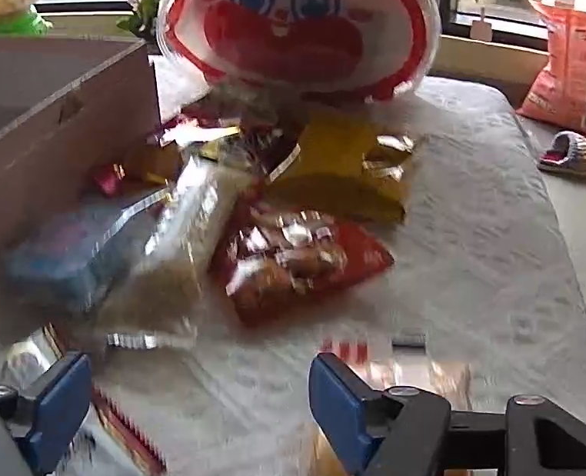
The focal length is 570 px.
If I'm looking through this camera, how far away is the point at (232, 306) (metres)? around 0.259 metres
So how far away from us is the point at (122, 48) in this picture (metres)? around 0.380 metres
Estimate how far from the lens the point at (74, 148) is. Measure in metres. around 0.306 metres
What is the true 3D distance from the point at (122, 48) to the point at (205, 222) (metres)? around 0.184 metres
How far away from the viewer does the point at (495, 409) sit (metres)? around 0.216 metres
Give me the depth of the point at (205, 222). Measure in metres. around 0.273 metres
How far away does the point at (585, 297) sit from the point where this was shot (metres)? around 1.060 metres
